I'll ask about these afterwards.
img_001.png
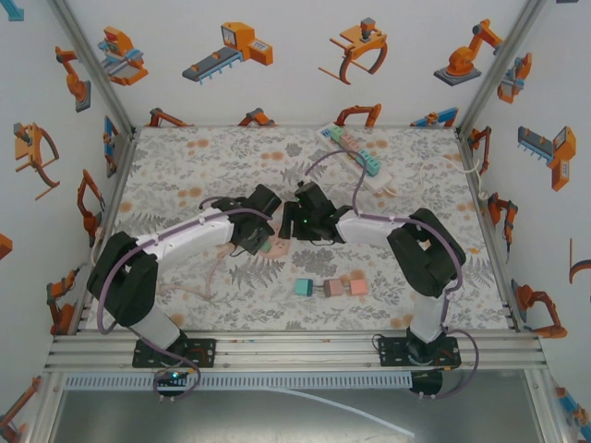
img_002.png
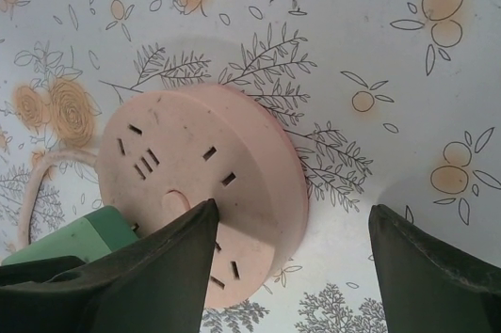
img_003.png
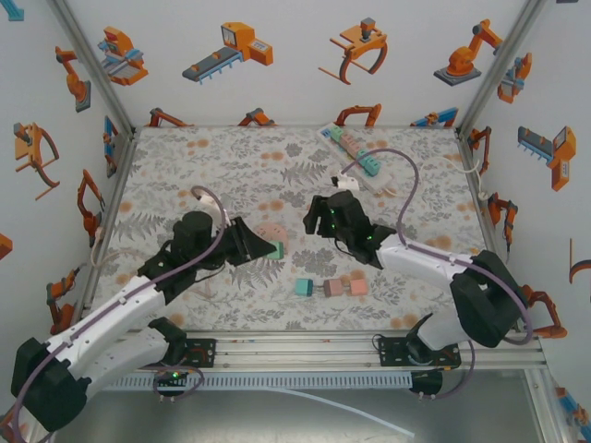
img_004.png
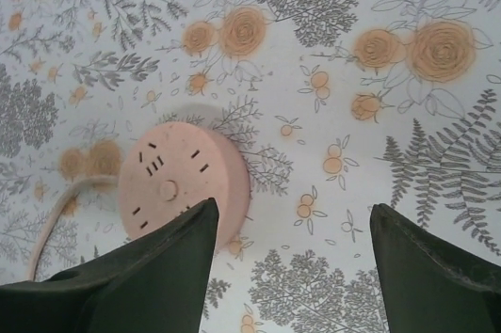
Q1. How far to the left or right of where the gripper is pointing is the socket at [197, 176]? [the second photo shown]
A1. left by 39 mm

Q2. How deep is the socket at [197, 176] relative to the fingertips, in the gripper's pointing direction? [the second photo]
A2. 11 mm

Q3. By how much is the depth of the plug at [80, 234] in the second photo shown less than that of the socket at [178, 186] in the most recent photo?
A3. 111 mm

